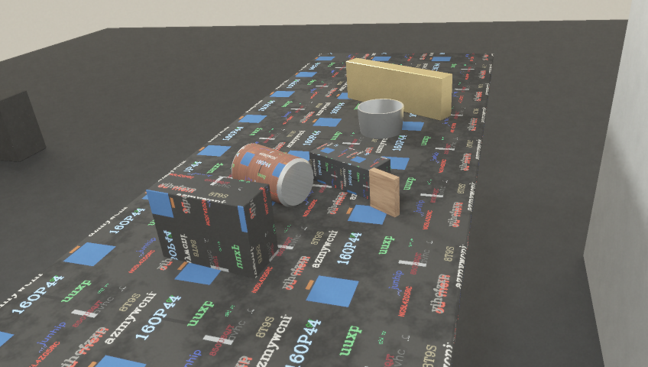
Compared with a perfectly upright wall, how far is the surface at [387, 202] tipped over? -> 0°.
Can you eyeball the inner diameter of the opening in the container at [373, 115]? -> 8 cm.
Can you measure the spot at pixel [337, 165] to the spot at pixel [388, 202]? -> 11 cm.
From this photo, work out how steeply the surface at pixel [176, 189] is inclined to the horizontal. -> 0°.
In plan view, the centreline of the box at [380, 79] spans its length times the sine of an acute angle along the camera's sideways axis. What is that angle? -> 42°.
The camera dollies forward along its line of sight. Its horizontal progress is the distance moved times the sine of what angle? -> 63°.
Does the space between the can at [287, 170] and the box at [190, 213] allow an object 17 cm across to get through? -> No.
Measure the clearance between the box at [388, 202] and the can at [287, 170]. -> 9 cm.
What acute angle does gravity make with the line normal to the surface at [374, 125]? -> 86°.
